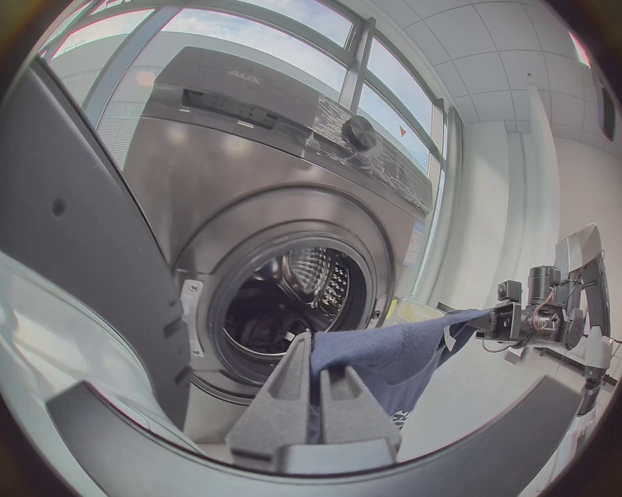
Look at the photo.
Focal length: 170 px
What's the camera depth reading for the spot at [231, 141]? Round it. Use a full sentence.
The camera is separated from the spot at [231, 141] by 7 inches.
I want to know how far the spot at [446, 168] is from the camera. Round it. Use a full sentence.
From the lens, the spot at [446, 168] is about 66 inches away.
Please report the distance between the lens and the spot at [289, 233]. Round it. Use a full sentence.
From where the picture was taken, the spot at [289, 233] is about 9 inches away.
